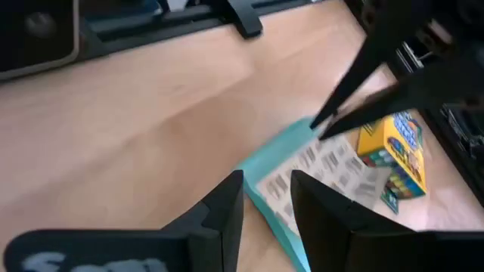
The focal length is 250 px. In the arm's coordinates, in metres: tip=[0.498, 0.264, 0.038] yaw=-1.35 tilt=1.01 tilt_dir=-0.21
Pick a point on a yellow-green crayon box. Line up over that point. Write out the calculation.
Yellow-green crayon box: pixel (390, 136)
Going straight down, the gripper lands at: (224, 198)
Offset right in the image ~ 0.157 m
Offset up in the image ~ 0.075 m
Image right, in the arm's axes = (cos(yaw), sin(yaw)) = (cos(-1.35), sin(-1.35)) = (0.219, -0.976)
Image up, in the arm's axes = (-sin(yaw), cos(yaw)) = (0.976, 0.219)
Move = offset right * image right + offset up * image up = 0.157 * (0.219, -0.976) + 0.075 * (0.976, 0.219) = (0.108, -0.137) m
Goal = tip + move = (0.498, 0.264) + (0.108, -0.137) = (0.606, 0.127) m
Length of the move = sqrt(0.108**2 + (-0.137)**2) = 0.174 m
Lined up to begin with (within 0.02 m)? 0.174 >= 0.02, so no
